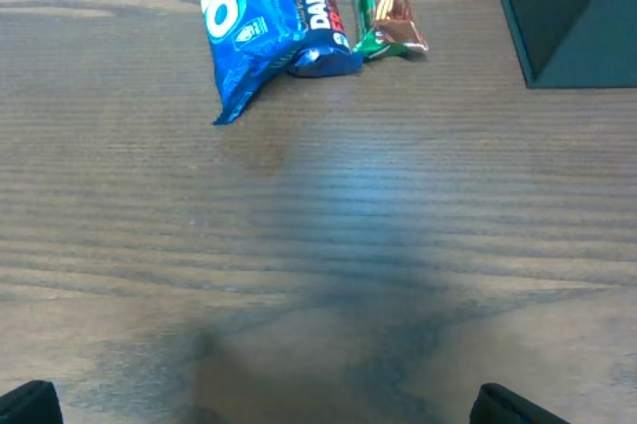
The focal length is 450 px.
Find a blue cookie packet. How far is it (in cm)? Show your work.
Location: (255, 29)
Opposite edges: (214, 62), (298, 52)
Span in the image = √((298 - 214)² + (62 - 52)²) = 85 px
Real span ≈ 3.9 cm
Distance = focal length × real span / span in the image = 450 × 3.9 / 85 = 20.6 cm
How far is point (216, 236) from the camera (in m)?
0.199
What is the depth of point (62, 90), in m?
0.243
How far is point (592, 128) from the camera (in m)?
0.214
